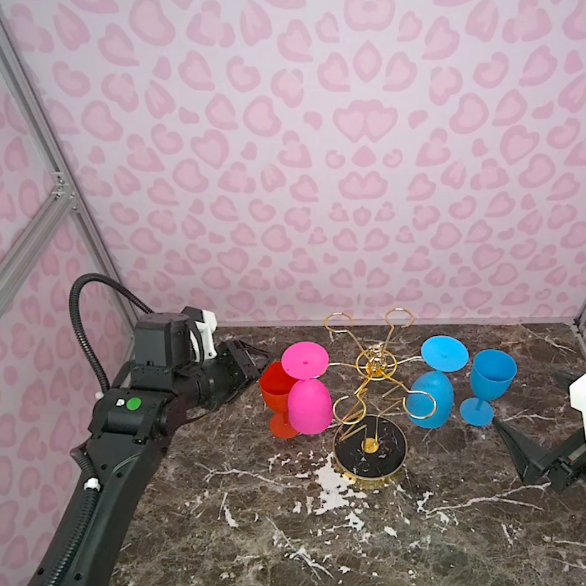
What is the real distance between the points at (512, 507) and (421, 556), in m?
0.21
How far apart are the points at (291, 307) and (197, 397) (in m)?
0.67
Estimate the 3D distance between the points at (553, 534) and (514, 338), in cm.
50.6
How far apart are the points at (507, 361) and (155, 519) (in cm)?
75.6
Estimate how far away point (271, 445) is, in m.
1.00
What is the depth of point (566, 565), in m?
0.84
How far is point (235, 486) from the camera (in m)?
0.94
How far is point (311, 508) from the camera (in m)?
0.91
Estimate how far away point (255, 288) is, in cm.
118.3
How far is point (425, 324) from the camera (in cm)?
124.5
